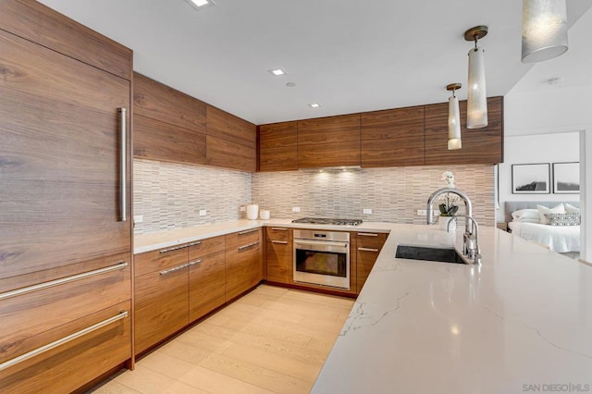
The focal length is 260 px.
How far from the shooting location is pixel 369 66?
210cm

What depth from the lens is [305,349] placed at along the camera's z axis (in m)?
2.17

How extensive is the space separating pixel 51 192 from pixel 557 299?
7.56ft

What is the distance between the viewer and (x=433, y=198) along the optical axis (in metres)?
1.64

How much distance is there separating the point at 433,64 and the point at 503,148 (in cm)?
145

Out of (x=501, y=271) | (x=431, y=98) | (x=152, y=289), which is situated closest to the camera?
(x=501, y=271)

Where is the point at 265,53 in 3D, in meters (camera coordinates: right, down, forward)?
(-0.22, -1.04, 1.91)

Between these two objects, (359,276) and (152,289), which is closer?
(152,289)

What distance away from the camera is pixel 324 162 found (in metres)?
3.50

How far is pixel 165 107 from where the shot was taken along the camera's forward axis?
2439mm

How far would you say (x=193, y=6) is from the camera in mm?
1414

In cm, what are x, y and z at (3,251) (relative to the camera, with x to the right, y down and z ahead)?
(-140, 26, 126)

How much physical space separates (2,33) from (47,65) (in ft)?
0.62

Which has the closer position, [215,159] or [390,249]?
[390,249]

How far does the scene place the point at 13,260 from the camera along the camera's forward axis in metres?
1.29

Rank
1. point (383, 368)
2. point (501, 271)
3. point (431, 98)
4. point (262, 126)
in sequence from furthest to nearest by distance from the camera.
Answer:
point (262, 126), point (431, 98), point (501, 271), point (383, 368)

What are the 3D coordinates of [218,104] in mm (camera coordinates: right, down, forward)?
(-872, -1050, 2988)

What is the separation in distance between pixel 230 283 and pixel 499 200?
667 cm

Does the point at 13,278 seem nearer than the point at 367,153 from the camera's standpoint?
Yes

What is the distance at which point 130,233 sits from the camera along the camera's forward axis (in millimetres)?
1834

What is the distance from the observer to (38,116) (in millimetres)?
1388

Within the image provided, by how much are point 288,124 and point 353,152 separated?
103 centimetres

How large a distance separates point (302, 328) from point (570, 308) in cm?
204
